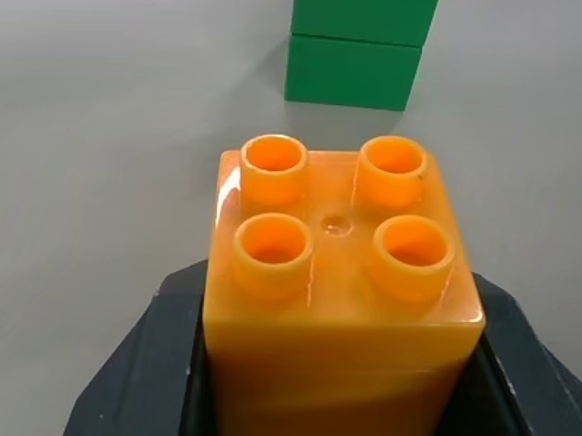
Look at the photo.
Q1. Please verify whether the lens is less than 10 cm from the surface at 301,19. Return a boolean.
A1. false

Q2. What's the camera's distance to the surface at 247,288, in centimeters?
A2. Around 6.8 cm.

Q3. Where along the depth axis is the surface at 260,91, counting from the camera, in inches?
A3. Its depth is about 6.6 in.

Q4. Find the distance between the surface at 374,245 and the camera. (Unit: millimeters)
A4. The surface at 374,245 sits about 69 mm away.

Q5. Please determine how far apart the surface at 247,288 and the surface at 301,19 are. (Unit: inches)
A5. About 3.8 in.

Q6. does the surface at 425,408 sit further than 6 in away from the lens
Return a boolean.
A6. false

